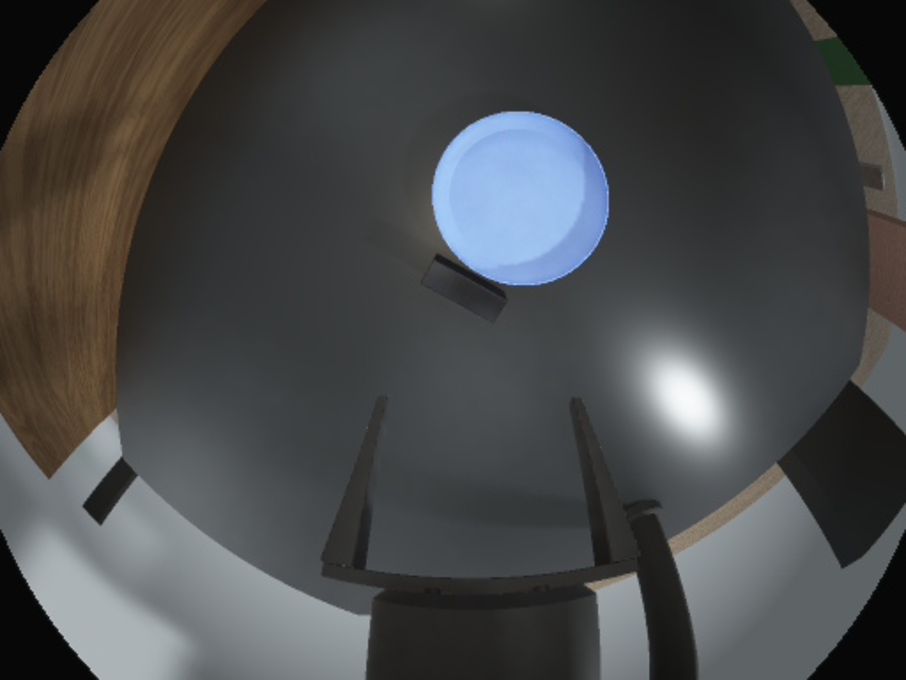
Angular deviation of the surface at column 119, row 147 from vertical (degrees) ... 0
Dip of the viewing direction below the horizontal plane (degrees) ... 63
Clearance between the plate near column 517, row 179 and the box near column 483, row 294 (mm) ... 5
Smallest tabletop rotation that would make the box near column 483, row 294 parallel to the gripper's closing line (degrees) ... 29
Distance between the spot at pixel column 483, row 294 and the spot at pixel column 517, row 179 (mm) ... 91
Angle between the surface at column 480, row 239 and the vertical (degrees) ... 89
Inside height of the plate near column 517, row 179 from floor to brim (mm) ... 11
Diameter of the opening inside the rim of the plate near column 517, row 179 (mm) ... 131
